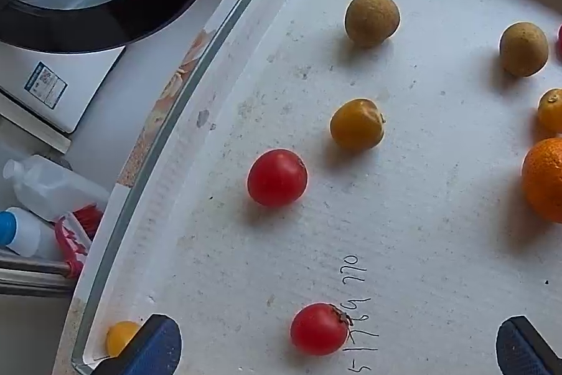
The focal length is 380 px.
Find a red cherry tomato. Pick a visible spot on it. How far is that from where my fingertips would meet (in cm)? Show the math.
Where the fingertips would meet: at (337, 307), depth ≈ 13.1 cm
Red cherry tomato: at (277, 177), depth ≈ 14.5 cm
Ahead = object depth - fingertip depth = 14.5 - 13.1 = 1.4 cm
Right of the fingertips ≈ -2.3 cm
Down from the fingertips ≈ -4.6 cm
Total distance = √(ahead² + right² + down²) = √(1.4² + (-2.3)² + (-4.6)²) = 5.3 cm
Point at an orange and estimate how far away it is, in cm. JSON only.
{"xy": [560, 177], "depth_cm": 13.1}
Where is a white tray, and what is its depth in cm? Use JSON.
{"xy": [422, 227], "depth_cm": 15.7}
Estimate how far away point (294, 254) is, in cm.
15.6
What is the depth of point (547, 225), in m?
0.157
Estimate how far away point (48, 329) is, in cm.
52.5
